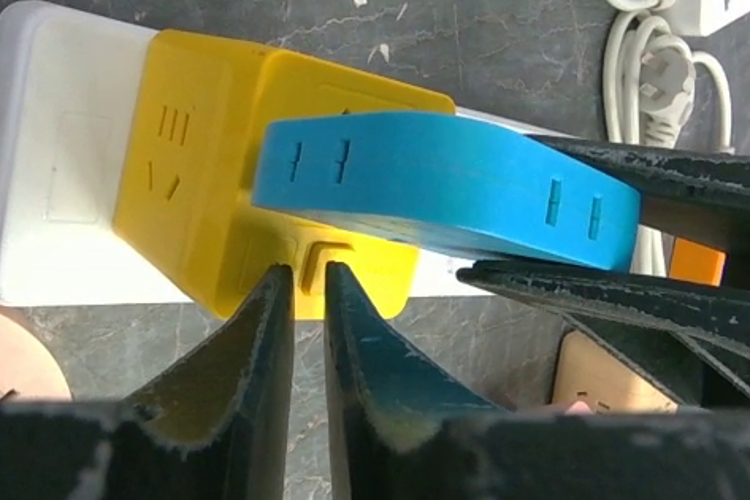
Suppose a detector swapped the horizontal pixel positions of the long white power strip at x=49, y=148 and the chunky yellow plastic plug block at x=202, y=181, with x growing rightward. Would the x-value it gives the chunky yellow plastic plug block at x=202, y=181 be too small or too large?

too small

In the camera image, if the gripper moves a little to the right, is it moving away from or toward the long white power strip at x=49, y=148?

away from

